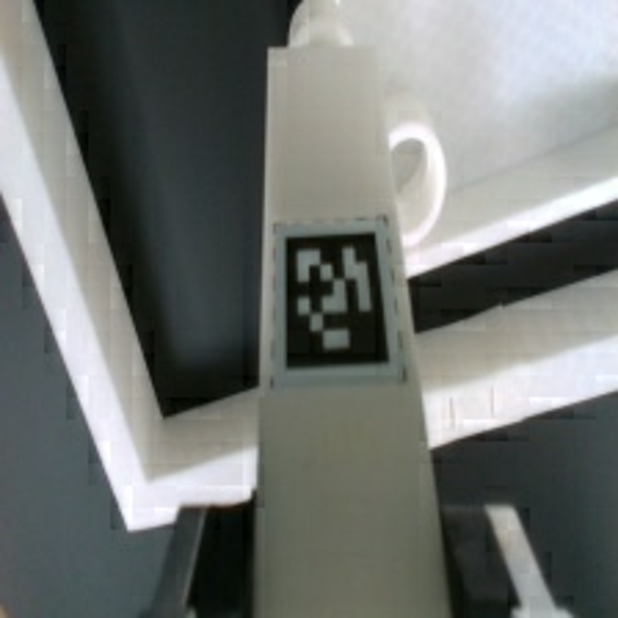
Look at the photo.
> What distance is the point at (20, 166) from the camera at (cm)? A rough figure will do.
19 centimetres, roughly.
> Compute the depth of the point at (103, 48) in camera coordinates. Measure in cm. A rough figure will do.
Close to 20 centimetres.
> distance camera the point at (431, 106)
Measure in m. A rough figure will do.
Around 0.21 metres.
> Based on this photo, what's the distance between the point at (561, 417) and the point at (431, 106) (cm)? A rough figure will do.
The distance is about 15 centimetres.
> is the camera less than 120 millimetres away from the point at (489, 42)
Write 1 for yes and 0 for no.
0
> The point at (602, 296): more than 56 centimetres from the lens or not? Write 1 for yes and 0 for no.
0
